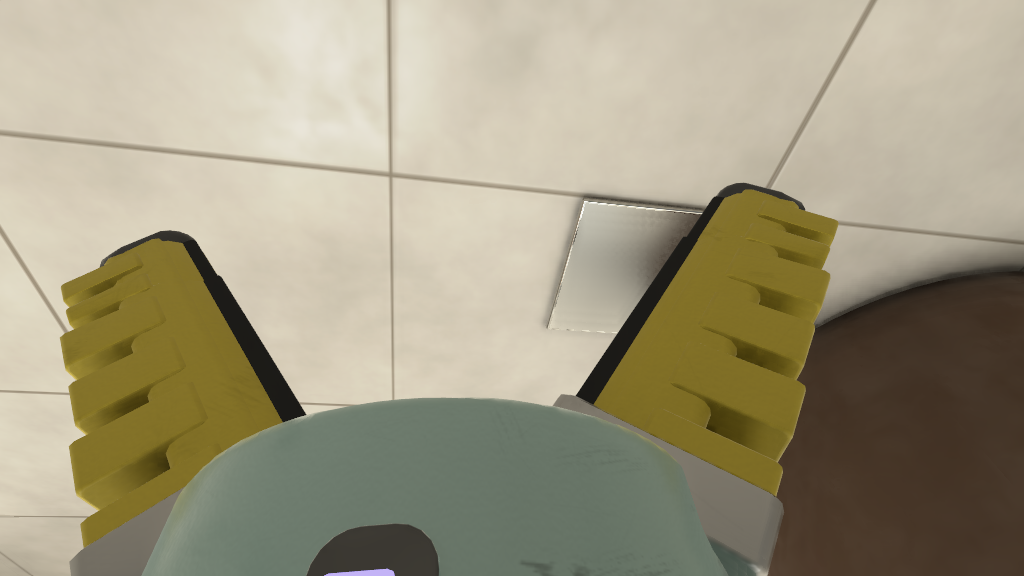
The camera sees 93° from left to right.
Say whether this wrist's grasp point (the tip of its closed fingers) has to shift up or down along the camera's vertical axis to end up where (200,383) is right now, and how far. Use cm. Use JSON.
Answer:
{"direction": "down", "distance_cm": 2.1}

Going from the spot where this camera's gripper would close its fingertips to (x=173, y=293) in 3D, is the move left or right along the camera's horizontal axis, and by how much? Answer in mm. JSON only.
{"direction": "left", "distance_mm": 49}

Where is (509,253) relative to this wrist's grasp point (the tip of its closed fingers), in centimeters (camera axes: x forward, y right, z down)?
(30.8, 1.0, -2.3)

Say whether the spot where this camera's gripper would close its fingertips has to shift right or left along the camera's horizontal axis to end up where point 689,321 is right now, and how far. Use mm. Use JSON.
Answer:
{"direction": "right", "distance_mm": 39}

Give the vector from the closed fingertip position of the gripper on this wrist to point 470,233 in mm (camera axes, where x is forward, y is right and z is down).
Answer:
(291, -23, -39)

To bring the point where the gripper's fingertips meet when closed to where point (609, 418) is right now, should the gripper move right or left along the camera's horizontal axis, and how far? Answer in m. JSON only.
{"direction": "right", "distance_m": 0.024}

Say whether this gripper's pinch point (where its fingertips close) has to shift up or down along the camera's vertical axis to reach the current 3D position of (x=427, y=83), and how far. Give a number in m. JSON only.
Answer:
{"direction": "up", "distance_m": 0.130}

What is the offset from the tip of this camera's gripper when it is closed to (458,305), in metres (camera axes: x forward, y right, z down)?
(0.346, -0.039, 0.023)

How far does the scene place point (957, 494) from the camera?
1.181ft

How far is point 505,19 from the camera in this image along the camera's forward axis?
0.303 meters

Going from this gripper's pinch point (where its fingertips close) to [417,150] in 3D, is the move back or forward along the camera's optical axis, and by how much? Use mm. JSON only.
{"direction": "forward", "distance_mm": 240}

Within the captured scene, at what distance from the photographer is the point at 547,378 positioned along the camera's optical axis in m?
0.545

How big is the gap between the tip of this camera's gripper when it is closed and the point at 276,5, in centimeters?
27.1

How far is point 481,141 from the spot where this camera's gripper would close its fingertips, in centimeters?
25.8

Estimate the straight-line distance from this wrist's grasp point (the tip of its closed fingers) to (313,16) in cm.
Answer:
26.3

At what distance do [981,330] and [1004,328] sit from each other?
0.015m

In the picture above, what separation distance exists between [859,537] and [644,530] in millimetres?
482

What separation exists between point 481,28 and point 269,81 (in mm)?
143

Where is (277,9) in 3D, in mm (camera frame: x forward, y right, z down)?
(293, -141, -167)

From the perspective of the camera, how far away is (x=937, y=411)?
0.396 m
